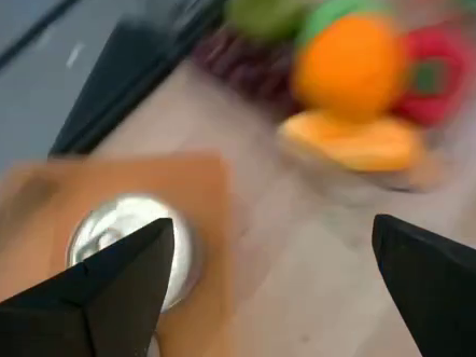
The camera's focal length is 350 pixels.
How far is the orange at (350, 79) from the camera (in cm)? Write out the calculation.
Real size ≈ 7.1 cm
Endpoints: (350, 15), (350, 120)
Size in the image = 120 - 15 = 105 px
Distance = focal length * real size / size in the image = 350 * 7.1 / 105 = 23.7 cm
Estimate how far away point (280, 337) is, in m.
0.274
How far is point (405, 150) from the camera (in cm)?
25.7
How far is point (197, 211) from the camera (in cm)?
30.7
